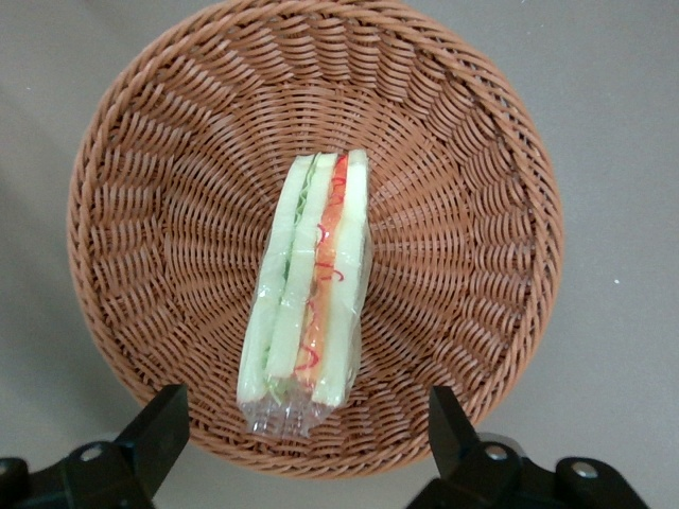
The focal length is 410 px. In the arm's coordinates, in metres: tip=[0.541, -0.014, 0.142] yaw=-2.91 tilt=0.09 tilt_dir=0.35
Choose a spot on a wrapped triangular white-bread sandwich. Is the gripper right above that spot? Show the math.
Wrapped triangular white-bread sandwich: at (310, 287)
Going straight down, the gripper lands at: (318, 372)
Error right in the image ~ -0.006 m
Error up in the image ~ 0.032 m
Image right, in the arm's axes = (cos(yaw), sin(yaw)) = (cos(-2.91), sin(-2.91)) = (-0.973, -0.230)
Image up, in the arm's axes = (-sin(yaw), cos(yaw)) = (0.230, -0.973)
Move = error right * image right + error up * image up = -0.006 * (-0.973, -0.230) + 0.032 * (0.230, -0.973) = (0.013, -0.030) m
Goal = tip + move = (0.541, -0.014) + (0.013, -0.030) = (0.554, -0.044) m
Length of the move = sqrt(0.013**2 + (-0.030)**2) = 0.033 m
Lined up (within 0.02 m)? 0.033 >= 0.02, so no
